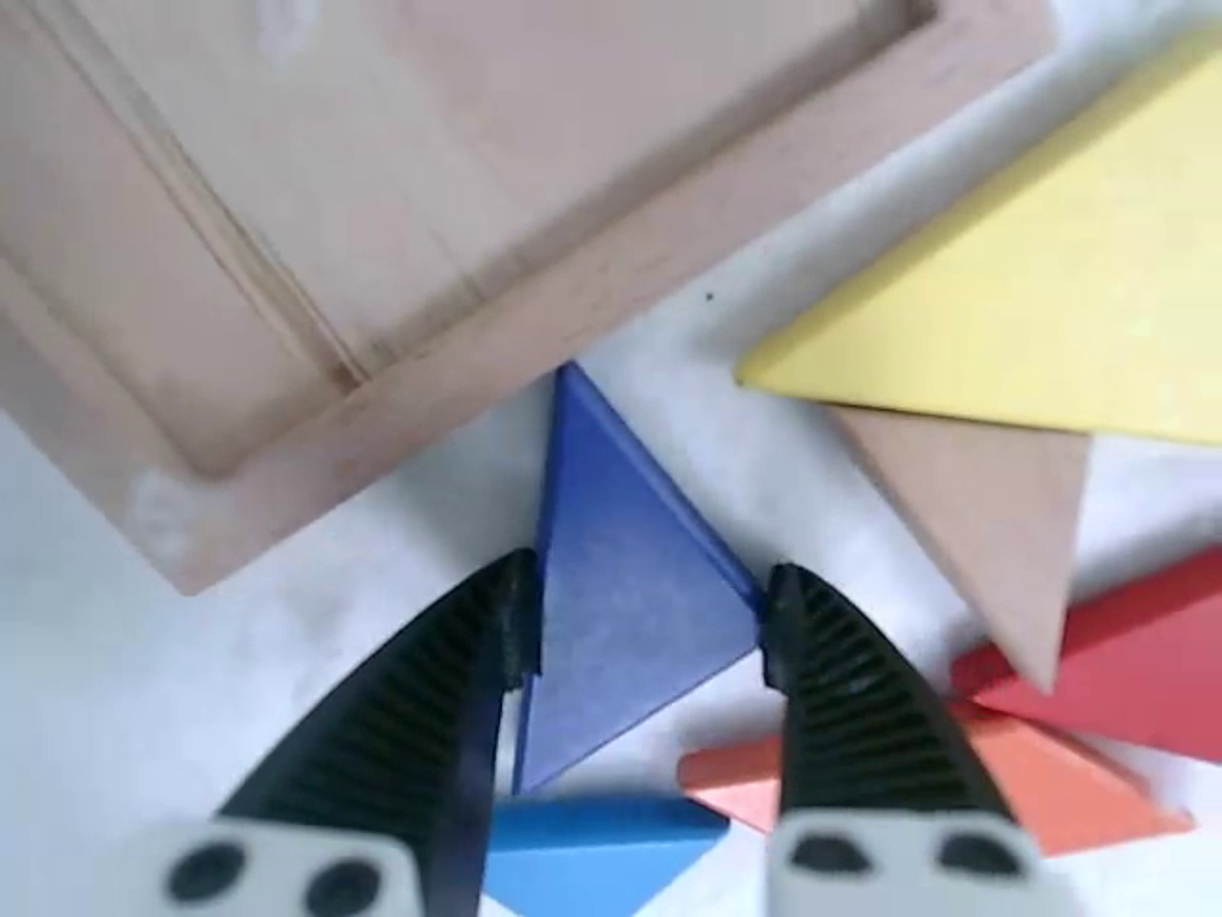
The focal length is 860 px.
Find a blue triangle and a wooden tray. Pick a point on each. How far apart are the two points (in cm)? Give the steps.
Blue triangle: at (652, 600), depth ≈ 12.3 cm
Wooden tray: at (281, 266), depth ≈ 10.7 cm
Gap in the image plane ≈ 6.4 cm
Depth gap = 12.3 - 10.7 = 1.6 cm
Distance = √(gap in the image plane² + depth gap²) = √(6.4² + 1.6²) = 6.6 cm
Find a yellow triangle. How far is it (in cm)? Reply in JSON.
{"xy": [1058, 300], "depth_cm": 10.6}
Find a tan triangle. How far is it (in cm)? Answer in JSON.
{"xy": [986, 495], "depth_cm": 11.1}
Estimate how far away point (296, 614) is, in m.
0.126
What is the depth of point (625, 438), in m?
0.115
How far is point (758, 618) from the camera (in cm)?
12.4
